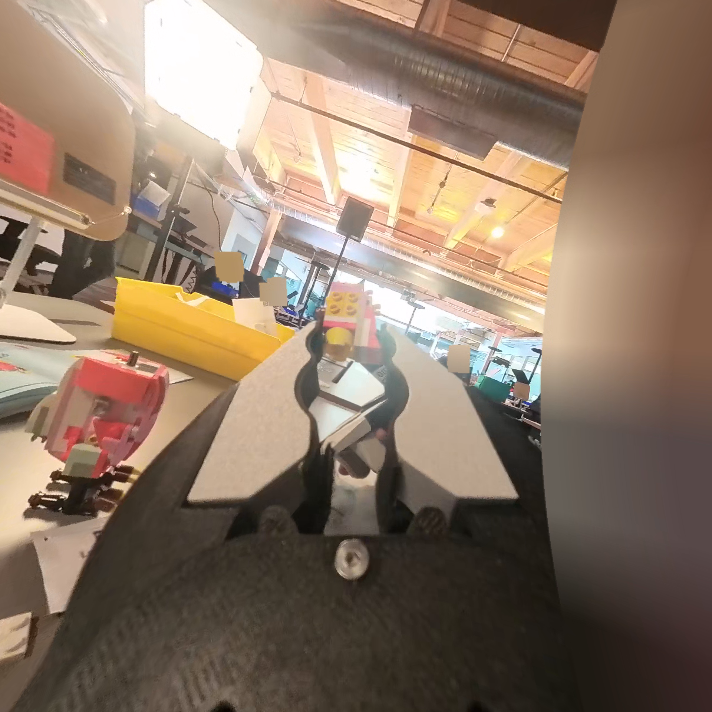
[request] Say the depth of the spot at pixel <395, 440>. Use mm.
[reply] 76 mm
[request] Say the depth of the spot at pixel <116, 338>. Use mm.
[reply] 506 mm
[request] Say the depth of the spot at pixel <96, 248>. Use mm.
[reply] 2611 mm
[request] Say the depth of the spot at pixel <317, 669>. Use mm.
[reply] 39 mm
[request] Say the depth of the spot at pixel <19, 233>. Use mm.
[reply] 2450 mm
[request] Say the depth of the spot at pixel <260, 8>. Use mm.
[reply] 2029 mm
